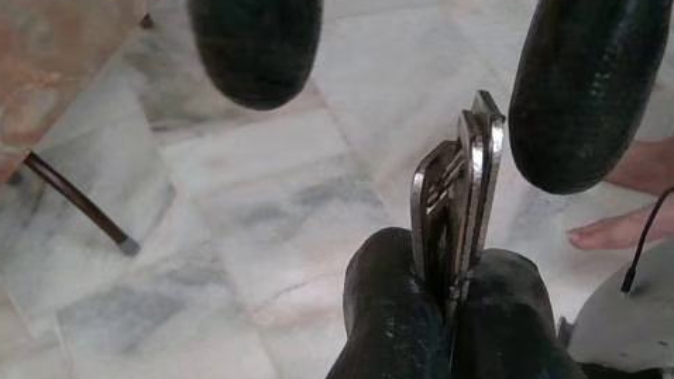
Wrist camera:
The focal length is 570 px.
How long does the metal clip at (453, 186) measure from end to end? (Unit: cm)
2.7
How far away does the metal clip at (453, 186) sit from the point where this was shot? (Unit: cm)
8.0
